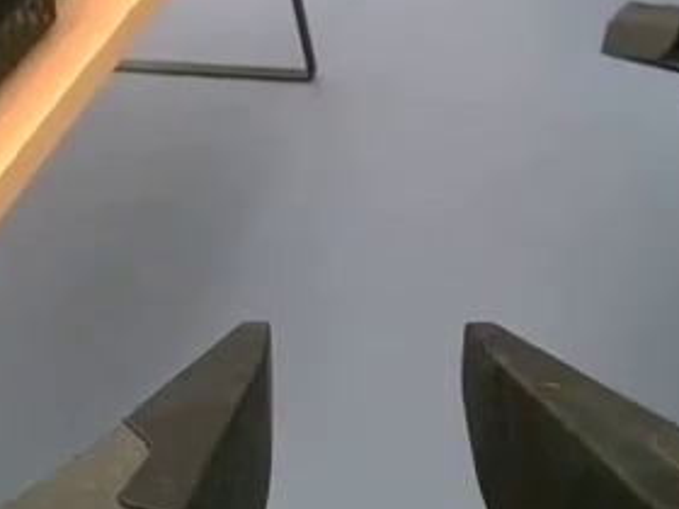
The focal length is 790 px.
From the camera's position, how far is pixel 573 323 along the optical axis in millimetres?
350

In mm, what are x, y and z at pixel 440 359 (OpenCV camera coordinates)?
(43, 46, 348)

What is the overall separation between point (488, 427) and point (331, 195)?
33.4cm

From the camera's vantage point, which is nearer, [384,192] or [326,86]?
[384,192]

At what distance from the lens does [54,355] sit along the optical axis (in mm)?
383

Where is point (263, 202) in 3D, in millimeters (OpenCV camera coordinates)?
(-43, -29, 431)

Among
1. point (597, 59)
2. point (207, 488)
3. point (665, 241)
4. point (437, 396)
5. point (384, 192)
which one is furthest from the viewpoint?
point (597, 59)

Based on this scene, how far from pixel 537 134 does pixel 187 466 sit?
392 millimetres

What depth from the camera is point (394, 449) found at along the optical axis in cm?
32.3

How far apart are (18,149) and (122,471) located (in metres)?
0.21

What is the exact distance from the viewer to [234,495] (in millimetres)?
79

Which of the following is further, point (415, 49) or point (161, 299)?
point (415, 49)

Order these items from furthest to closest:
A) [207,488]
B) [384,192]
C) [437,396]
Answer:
[384,192], [437,396], [207,488]

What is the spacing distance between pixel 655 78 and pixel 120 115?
32.7cm

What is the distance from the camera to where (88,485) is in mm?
63

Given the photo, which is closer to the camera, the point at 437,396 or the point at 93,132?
the point at 437,396

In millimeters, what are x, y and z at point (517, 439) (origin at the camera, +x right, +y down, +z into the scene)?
(19, 20, 86)

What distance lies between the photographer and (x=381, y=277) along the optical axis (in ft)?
1.26

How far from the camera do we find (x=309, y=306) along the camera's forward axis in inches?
14.89

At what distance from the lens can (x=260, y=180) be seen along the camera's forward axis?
443mm

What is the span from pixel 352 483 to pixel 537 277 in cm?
12.9

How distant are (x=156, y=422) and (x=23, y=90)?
0.758ft

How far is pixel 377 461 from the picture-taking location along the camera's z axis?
1.054 feet
